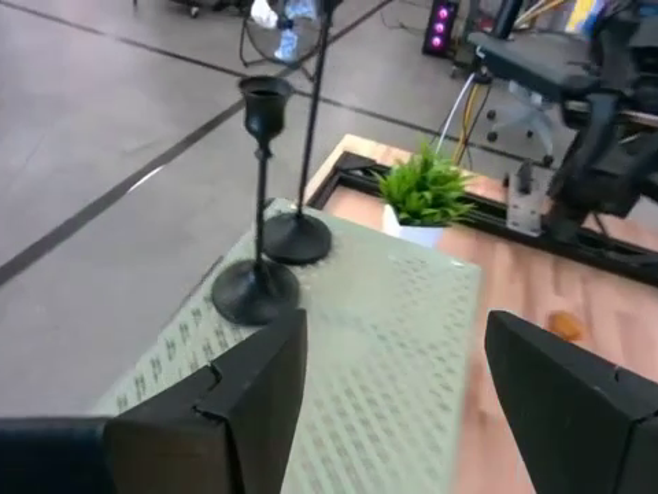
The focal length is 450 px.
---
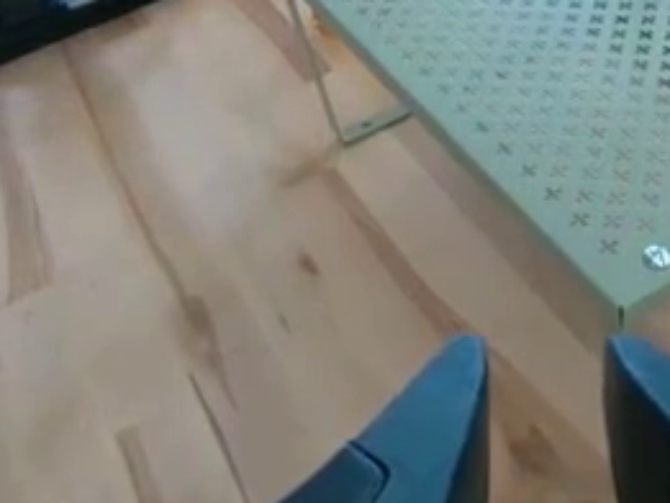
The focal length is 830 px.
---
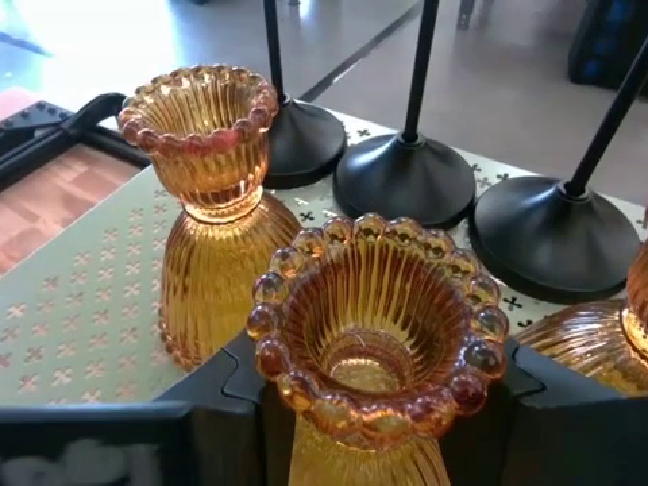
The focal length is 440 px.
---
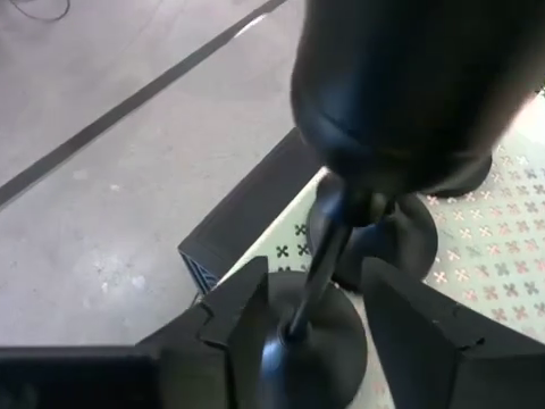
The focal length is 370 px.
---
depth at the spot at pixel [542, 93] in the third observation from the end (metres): 0.33
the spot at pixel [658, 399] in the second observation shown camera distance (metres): 0.08
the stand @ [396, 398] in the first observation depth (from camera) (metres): 0.31
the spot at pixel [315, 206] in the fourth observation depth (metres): 0.20
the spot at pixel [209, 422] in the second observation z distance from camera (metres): 0.43
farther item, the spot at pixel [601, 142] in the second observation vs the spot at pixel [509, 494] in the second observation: spot at pixel [509, 494] in the second observation
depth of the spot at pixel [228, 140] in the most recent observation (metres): 1.49
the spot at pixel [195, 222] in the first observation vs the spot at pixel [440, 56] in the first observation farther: spot at pixel [440, 56] in the first observation
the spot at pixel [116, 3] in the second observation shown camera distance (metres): 0.74
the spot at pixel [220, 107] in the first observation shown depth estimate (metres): 2.73
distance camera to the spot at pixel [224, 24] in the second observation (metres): 0.70
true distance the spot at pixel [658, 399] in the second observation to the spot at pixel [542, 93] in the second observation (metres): 0.27
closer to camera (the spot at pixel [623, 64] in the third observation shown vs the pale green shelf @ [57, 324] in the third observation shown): pale green shelf @ [57, 324] in the third observation shown
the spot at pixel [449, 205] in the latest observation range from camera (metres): 0.21
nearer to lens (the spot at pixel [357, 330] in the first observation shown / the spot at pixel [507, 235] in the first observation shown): spot at pixel [357, 330] in the first observation shown
